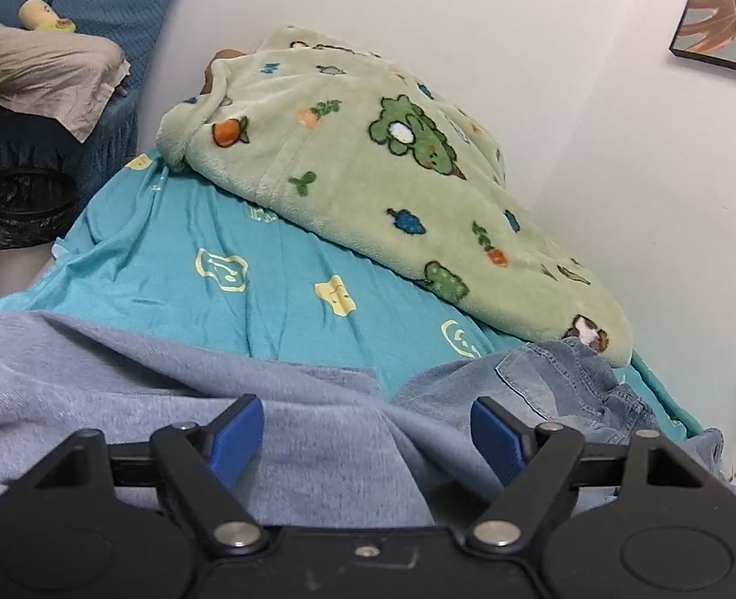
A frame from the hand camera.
Need the camera-distance difference: the spot at (618, 131) minus the spot at (382, 291). Give it in inches. Return JSON.
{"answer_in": 19.3}
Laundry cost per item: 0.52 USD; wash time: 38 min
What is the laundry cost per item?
0.52 USD
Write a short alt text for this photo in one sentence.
A gripper reaches toward rumpled denim on a bed with a teal sheet and a pale green cartoon blanket.
Along the viewing direction, how far away is the green blanket at (388, 180)? Give it in inches. Return JSON.
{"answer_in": 25.1}
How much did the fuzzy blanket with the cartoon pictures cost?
I can't tell the blanket's price from the photo.
Between the green blanket at (388, 180) and the teal sheet at (216, 227), what's the distance? Give it in inches. Return JSON.
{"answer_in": 10.4}
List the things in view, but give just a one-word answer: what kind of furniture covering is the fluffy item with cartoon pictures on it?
Blanket
Q: distance between the spot at (231, 237) and the spot at (564, 240)? Give it in inches. Return JSON.
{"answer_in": 39.4}
